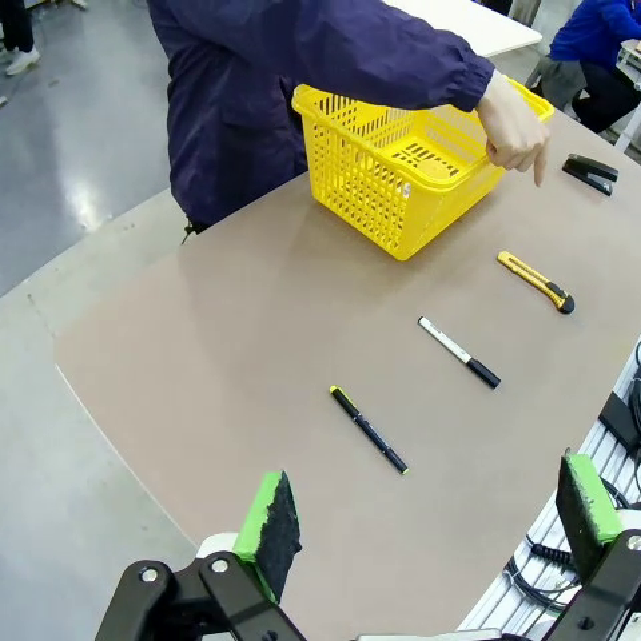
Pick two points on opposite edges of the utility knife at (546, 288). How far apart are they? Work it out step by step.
True size ≈ 14.7 cm
Endpoints: (500, 251), (573, 310)
Size in pixels = sqrt((573 - 500)^2 + (310 - 251)^2) = 94 px
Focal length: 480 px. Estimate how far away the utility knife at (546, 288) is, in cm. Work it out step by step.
Depth = focal length * true size / size in pixels = 480 * 14.7 / 94 = 75.1 cm
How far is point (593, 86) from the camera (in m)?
2.216
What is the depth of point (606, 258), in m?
0.815
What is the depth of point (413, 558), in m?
0.483
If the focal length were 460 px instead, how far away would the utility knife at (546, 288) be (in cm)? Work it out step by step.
Depth = focal length * true size / size in pixels = 460 * 14.7 / 94 = 71.9 cm
